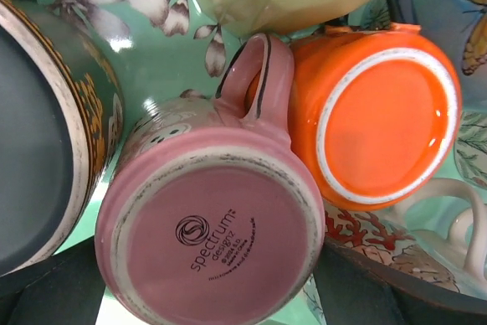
If a robot misplaced the upside-down orange mug near [387, 108] onto the dark patterned mug near [10, 141]'s location, which direction in the image fixes it, left or right?
right
Were both items moved onto the same ray from the camera without changing their distances, which would be the occluded one, the upside-down orange mug near [387, 108] or the dark patterned mug near [10, 141]?
the upside-down orange mug
If they were matching objects, which would take up more pixels in this wrist-camera shot, the upside-down orange mug near [387, 108] or the dark patterned mug near [10, 141]?
the dark patterned mug
Would nudging the camera leftward bring the dark patterned mug near [10, 141] closer to the middle of the view?
yes
Suppose the picture is drawn on a screen starting at its bottom row. Which shows up first, the dark patterned mug near [10, 141] or the pink mug near [212, 237]?
the pink mug
